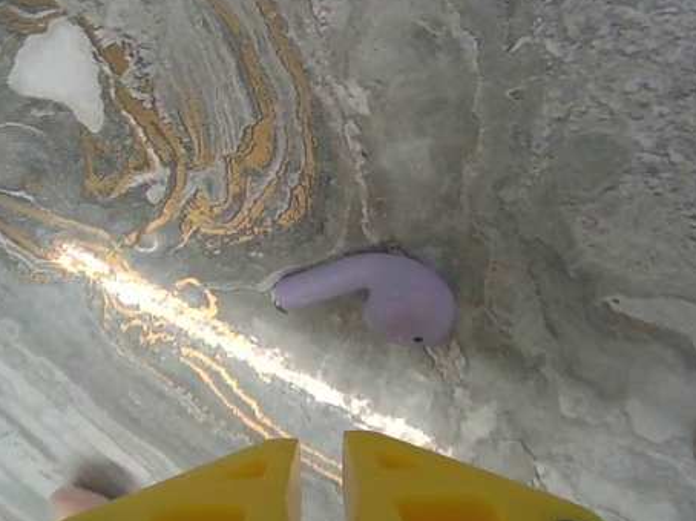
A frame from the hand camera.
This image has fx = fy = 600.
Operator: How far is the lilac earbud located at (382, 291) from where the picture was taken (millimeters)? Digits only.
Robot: 113
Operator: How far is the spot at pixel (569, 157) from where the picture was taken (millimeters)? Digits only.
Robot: 101
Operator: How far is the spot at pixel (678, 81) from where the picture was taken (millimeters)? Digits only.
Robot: 96
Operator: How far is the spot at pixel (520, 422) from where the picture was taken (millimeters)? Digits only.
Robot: 116
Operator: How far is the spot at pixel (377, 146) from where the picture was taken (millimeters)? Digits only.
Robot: 106
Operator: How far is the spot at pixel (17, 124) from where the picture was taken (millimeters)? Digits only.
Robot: 115
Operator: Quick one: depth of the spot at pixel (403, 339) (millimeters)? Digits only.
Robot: 115
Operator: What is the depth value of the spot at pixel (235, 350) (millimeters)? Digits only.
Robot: 122
